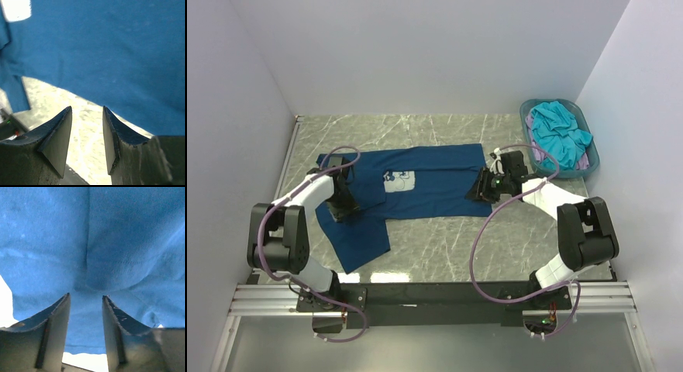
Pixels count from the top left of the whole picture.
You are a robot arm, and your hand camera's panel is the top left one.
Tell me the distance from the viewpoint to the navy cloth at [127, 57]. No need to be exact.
Approximately 17 cm.
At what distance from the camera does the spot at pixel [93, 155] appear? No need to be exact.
Maybe 29 cm.
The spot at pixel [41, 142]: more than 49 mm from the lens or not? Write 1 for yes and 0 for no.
1
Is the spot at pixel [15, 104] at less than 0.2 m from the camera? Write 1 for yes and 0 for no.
0
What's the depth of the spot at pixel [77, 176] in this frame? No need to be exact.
Roughly 36 cm.
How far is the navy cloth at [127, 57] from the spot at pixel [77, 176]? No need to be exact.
My estimate is 32 cm.
